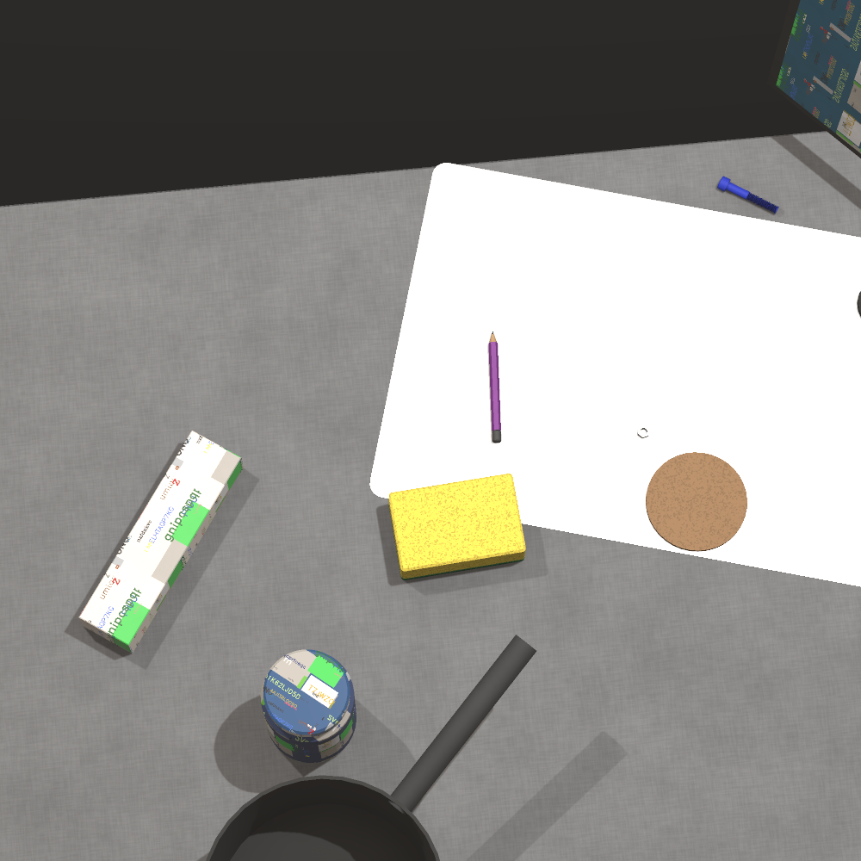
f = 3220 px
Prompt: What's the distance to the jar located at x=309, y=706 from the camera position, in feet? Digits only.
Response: 8.7

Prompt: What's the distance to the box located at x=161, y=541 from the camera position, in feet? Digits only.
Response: 9.1

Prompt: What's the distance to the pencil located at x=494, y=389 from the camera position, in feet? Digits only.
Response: 9.3

